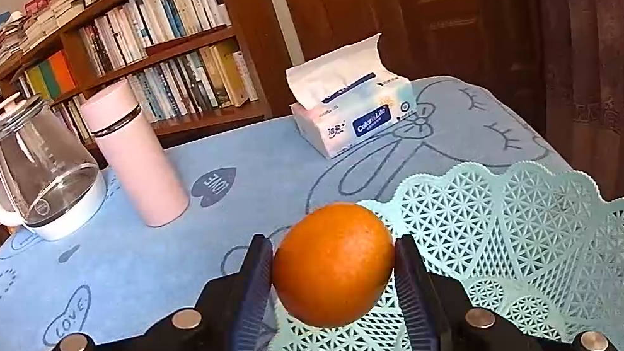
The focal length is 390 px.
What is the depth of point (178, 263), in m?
0.344
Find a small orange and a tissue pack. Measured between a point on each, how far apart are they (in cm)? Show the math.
Small orange: pixel (332, 266), depth ~ 10.9 cm
Tissue pack: pixel (346, 92), depth ~ 44.5 cm
Difference across the image ~ 10.0 cm
Depth difference = 44.5 - 10.9 = 33.6 cm
Total distance = sqrt(difference across the image**2 + depth difference**2) = sqrt(10.0**2 + 33.6**2) = 35.1 cm
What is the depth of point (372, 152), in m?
0.414
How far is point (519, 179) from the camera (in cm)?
24.1
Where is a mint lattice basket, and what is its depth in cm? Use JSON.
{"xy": [531, 241], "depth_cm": 23.0}
